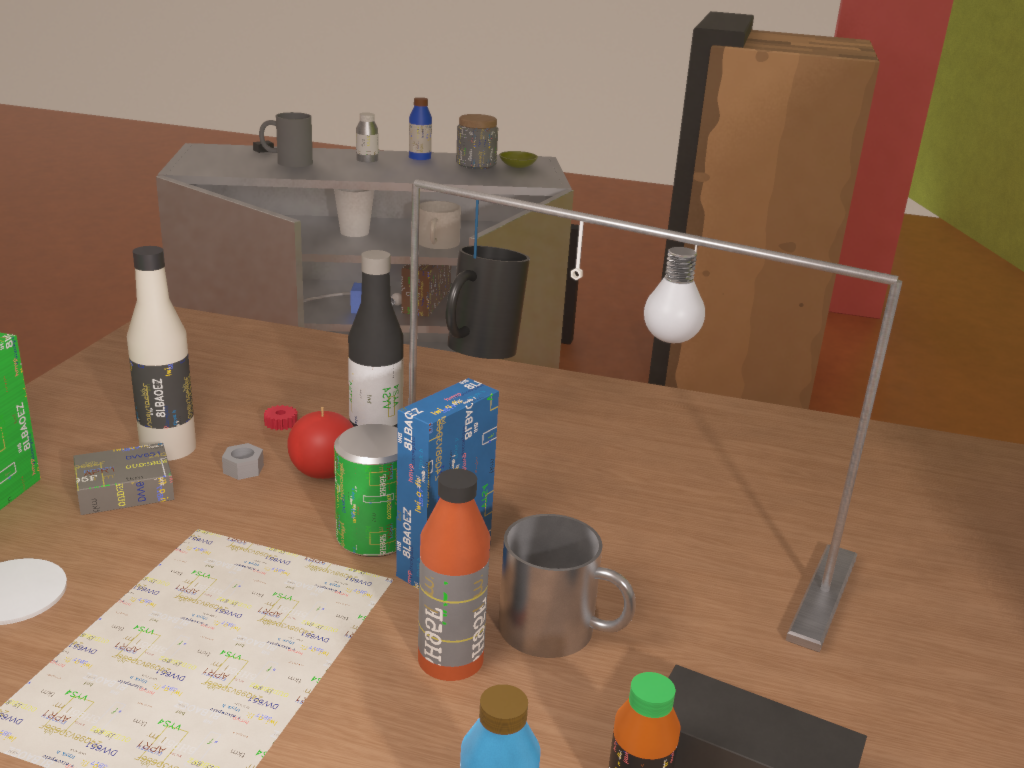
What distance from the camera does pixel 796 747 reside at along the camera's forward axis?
0.731m

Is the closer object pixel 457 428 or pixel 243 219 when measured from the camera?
pixel 457 428

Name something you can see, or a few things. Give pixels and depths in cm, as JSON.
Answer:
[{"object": "mug", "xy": [487, 302], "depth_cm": 101.5}]

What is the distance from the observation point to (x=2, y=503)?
1.018 metres

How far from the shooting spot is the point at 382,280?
107.4 centimetres

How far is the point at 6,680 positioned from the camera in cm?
80.9

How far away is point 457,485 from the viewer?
0.775 m

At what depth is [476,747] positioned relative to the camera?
0.636 meters

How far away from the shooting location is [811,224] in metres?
2.703

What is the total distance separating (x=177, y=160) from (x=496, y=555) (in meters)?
1.387

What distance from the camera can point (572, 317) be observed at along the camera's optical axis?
321.7 cm

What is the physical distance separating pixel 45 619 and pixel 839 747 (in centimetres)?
65.2

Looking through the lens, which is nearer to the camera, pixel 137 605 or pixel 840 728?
pixel 840 728

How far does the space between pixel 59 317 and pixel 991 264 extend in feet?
11.782

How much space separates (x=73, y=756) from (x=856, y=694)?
2.014ft

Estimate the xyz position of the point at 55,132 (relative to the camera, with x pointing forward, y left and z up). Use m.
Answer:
(5.400, 2.408, 1.327)

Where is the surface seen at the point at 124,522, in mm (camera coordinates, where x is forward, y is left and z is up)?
(1011, 383, -137)

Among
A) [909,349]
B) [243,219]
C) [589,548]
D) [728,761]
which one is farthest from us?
[909,349]
